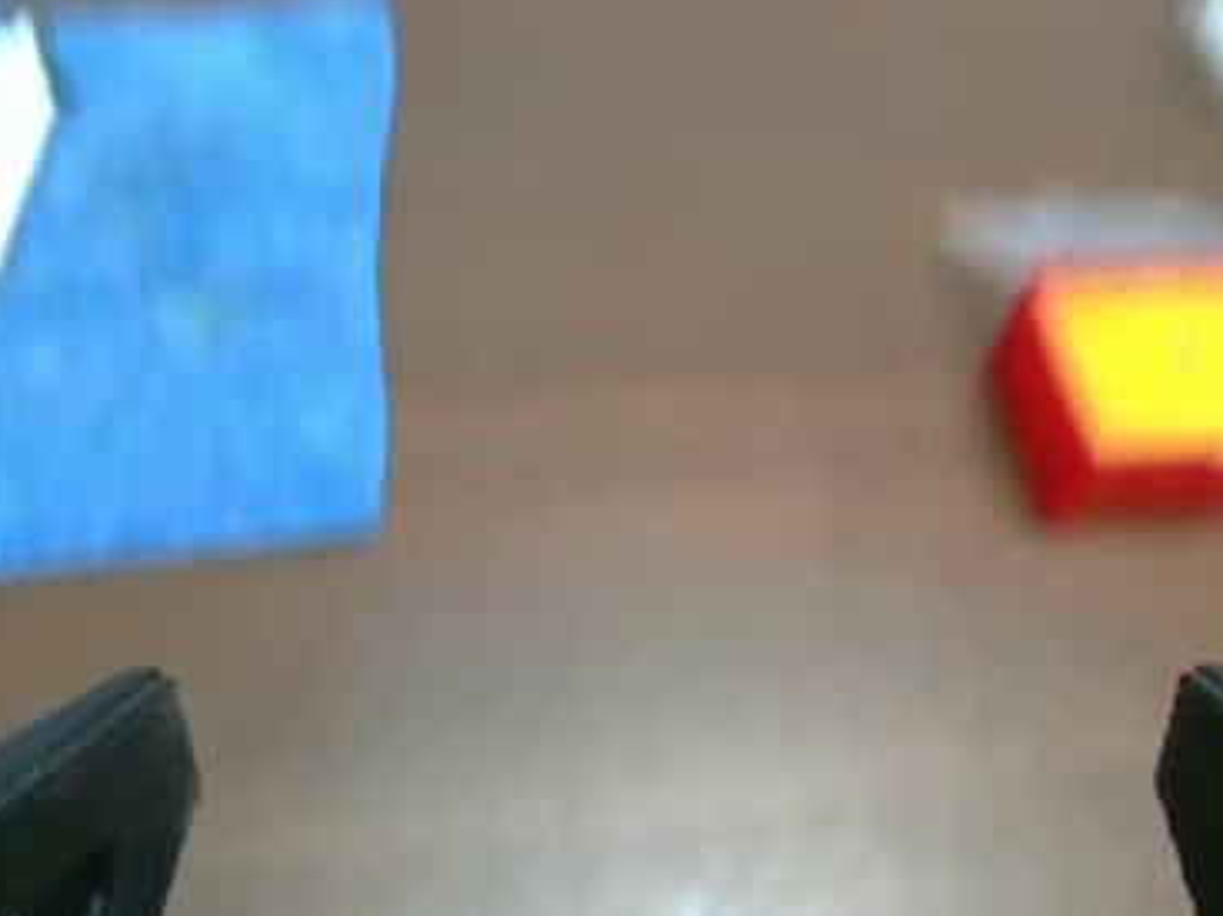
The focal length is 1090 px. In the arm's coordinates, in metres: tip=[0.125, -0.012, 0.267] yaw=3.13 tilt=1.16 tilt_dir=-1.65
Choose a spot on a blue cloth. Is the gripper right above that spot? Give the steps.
Blue cloth: pixel (158, 404)
Where the gripper would land: below the picture
Offset right in the picture ≈ -0.177 m
Offset up in the picture ≈ 0.205 m
Picture right, in the arm's axes = (cos(yaw), sin(yaw)) = (cos(3.13), sin(3.13)) = (-1.000, 0.012)
Picture up, in the arm's axes = (-sin(yaw), cos(yaw)) = (-0.012, -1.000)
Move = offset right × picture right + offset up × picture up = -0.177 × (-1.000, 0.012) + 0.205 × (-0.012, -1.000) = (0.175, -0.207) m
Goal = tip + move = (0.125, -0.012) + (0.175, -0.207) = (0.300, -0.219) m
Length of the move = √(0.175² + (-0.207)²) = 0.271 m
Lined up (within 0.02 m)? 0.271 ≥ 0.02, so no
